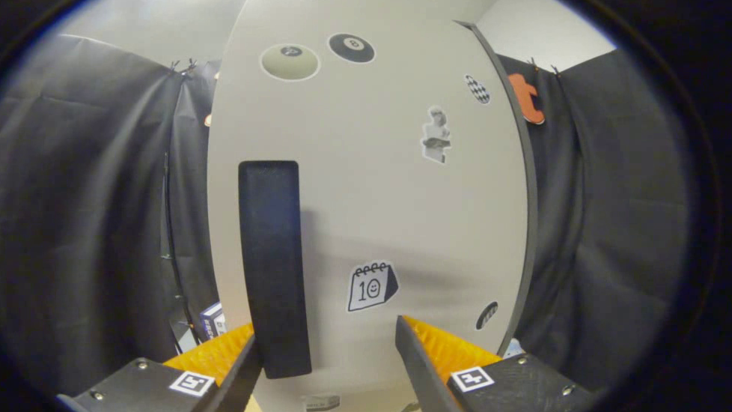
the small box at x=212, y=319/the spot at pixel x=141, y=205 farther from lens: the spot at pixel x=141, y=205
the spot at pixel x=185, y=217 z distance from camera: 71 cm
